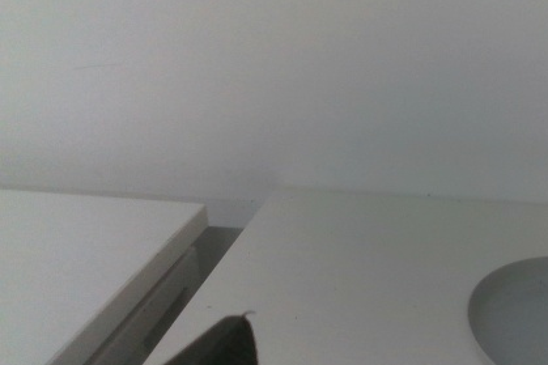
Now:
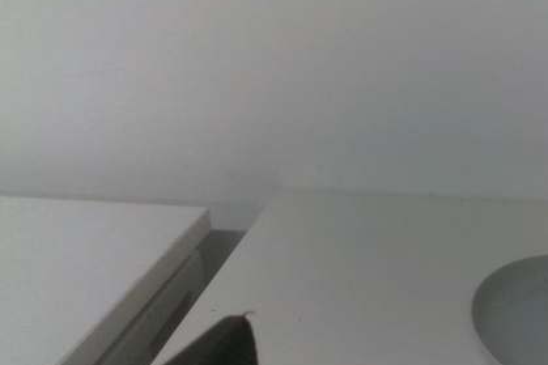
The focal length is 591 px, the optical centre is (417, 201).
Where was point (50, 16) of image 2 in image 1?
[50, 10]
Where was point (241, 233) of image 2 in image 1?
[238, 230]
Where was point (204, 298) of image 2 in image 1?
[200, 295]
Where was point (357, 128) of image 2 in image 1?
[356, 128]
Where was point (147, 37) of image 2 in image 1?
[147, 32]
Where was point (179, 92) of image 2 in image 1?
[178, 88]
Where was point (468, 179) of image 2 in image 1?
[466, 181]
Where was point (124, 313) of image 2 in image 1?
[120, 308]
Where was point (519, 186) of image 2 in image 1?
[517, 188]
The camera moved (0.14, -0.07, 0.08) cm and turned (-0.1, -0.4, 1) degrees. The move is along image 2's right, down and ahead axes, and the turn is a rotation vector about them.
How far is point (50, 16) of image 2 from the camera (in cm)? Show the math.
Match in image 1: (50, 10)
Lens distortion: small
Corrected for the turn = (50, 10) rotated by (0.1, 0.4, -1) degrees = (52, 16)
Parallax in x = 52 - 50 = 2 px, too small to triangulate
Depth by eye ≈ 59.3 cm
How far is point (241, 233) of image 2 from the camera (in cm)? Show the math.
Match in image 1: (238, 230)
Lens distortion: small
Corrected for the turn = (238, 230) rotated by (0.1, 0.4, -1) degrees = (243, 232)
Parallax in x = 243 - 241 = 2 px, too small to triangulate
Depth by eye ≈ 68.7 cm
